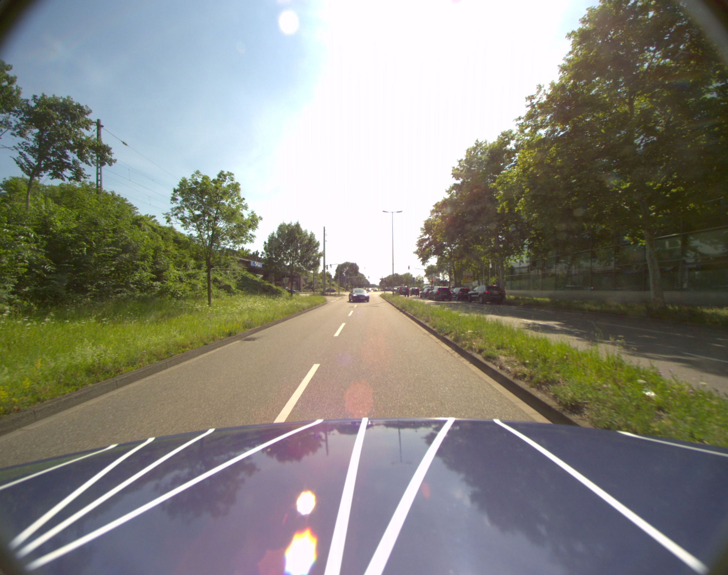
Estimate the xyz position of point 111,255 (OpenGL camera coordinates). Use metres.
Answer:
(-10.75, 1.46, -10.84)

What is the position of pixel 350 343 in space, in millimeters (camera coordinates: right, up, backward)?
(-462, -1592, -7652)

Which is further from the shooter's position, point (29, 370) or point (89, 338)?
point (89, 338)

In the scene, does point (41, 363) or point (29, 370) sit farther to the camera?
point (41, 363)

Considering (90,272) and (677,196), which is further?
(677,196)

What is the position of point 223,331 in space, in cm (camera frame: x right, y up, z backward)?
(-446, -129, -806)

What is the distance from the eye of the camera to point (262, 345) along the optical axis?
782 centimetres

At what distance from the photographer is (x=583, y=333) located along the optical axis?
8817mm

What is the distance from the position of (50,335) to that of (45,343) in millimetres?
772

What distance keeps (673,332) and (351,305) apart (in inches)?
751

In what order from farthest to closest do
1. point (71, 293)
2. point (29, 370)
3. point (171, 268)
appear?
point (171, 268) > point (71, 293) > point (29, 370)

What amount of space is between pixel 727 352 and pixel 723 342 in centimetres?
235

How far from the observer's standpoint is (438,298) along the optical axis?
27.9m

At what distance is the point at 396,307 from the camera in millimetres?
17321

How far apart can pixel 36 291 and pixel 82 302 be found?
1042 mm

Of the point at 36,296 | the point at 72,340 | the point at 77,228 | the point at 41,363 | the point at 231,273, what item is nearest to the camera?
the point at 41,363

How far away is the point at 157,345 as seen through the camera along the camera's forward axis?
599 centimetres

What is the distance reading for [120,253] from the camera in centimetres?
1232

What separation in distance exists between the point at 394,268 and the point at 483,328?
75.4ft

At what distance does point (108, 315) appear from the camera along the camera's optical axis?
8835 mm

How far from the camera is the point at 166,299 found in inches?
534

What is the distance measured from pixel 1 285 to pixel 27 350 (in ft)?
17.6

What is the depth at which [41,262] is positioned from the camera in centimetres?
870
